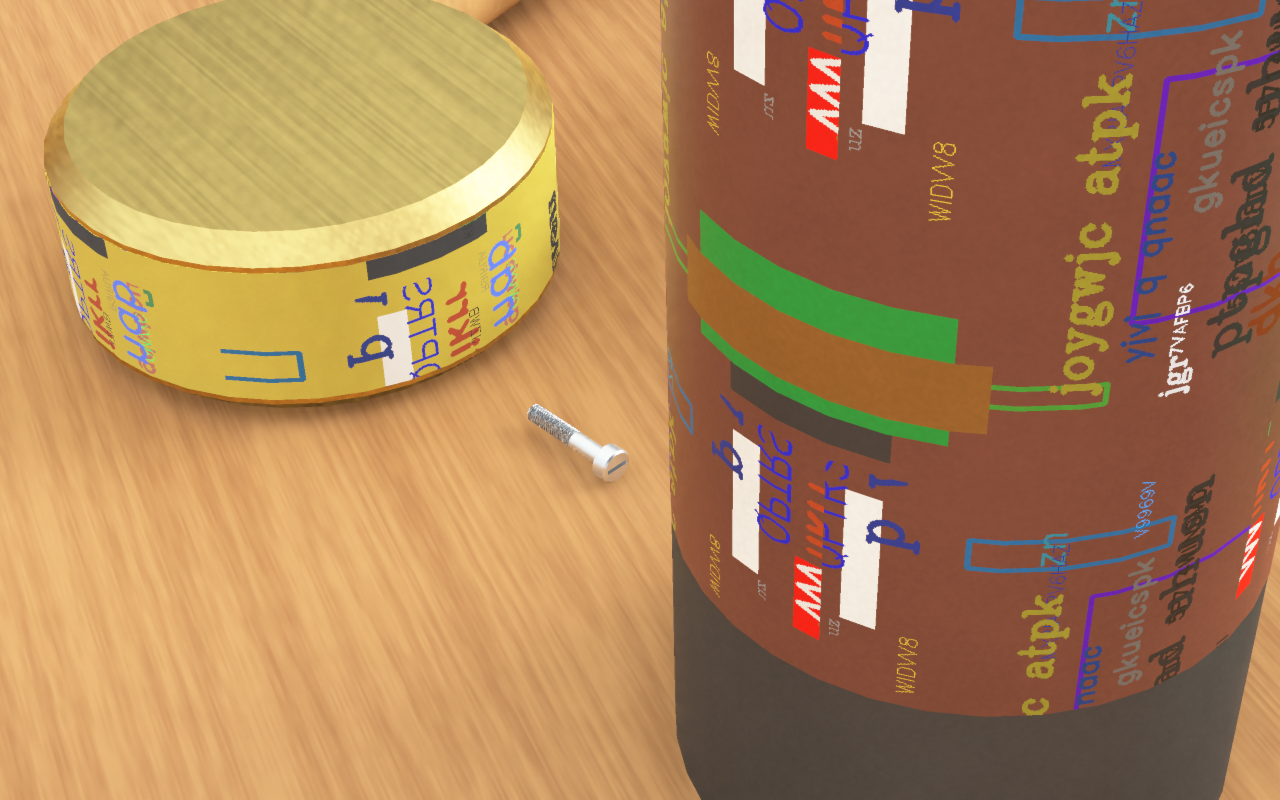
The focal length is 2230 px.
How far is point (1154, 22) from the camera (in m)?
0.198
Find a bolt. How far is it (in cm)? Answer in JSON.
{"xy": [601, 456], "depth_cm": 34.5}
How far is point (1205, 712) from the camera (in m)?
0.270
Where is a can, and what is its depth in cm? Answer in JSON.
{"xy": [306, 197], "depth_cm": 34.9}
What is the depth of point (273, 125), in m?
0.366
